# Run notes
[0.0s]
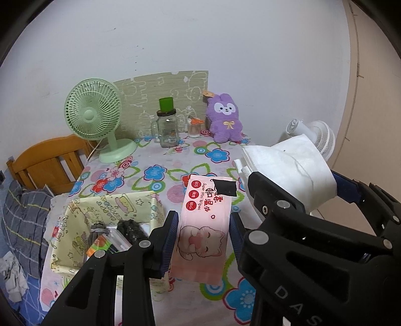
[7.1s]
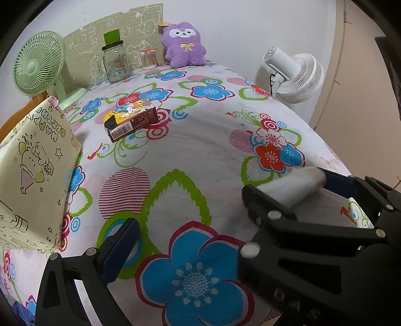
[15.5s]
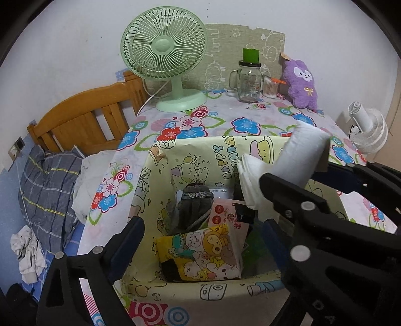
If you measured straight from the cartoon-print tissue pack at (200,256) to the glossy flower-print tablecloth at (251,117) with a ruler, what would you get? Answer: 379mm
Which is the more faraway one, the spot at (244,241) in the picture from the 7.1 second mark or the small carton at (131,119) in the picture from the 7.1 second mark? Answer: the small carton at (131,119) in the picture from the 7.1 second mark
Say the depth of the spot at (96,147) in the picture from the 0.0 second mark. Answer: 620mm
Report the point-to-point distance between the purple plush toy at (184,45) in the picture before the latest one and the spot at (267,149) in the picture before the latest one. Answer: 455mm
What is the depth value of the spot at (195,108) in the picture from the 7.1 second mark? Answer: 222mm
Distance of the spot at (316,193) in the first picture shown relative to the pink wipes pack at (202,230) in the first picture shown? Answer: 94mm
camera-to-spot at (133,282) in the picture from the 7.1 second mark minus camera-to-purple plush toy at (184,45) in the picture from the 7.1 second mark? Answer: -278mm
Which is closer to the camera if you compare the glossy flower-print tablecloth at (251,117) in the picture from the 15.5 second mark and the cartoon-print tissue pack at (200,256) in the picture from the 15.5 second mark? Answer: the cartoon-print tissue pack
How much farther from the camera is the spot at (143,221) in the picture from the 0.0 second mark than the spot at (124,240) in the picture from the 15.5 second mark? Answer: 211mm
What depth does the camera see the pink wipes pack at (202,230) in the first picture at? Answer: 114mm
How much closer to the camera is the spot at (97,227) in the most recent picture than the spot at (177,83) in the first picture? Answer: 357mm
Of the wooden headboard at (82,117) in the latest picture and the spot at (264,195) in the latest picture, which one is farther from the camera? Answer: the wooden headboard at (82,117) in the latest picture
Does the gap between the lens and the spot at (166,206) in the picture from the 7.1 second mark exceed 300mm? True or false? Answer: false
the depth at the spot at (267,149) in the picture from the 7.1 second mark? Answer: 165mm
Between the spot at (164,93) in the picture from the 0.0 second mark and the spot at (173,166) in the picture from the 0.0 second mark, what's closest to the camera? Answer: the spot at (173,166) in the picture from the 0.0 second mark
